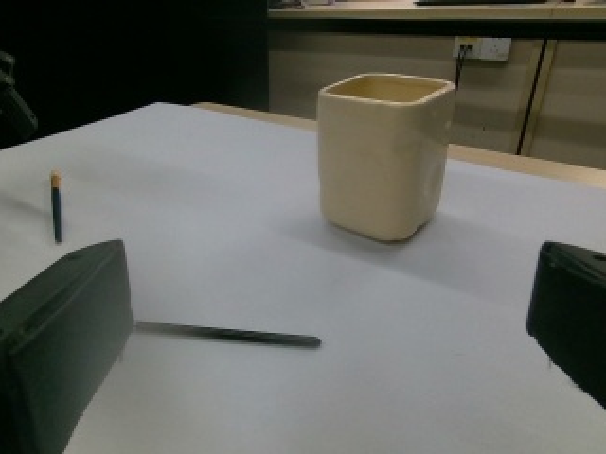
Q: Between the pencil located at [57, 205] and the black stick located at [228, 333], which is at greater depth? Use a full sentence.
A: When the pencil located at [57, 205] and the black stick located at [228, 333] are compared by camera distance, the farther is the pencil.
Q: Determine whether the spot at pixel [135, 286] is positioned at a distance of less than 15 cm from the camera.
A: No
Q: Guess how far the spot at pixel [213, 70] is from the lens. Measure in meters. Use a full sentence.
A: The spot at pixel [213, 70] is at a depth of 1.258 m.
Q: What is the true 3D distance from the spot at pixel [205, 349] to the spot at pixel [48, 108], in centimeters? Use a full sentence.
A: The spot at pixel [205, 349] and the spot at pixel [48, 108] are 87.5 cm apart.
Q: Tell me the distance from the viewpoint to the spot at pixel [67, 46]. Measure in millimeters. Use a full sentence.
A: The camera is separated from the spot at pixel [67, 46] by 873 mm.
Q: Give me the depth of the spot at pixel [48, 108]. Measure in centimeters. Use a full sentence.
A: The spot at pixel [48, 108] is at a depth of 87.4 cm.
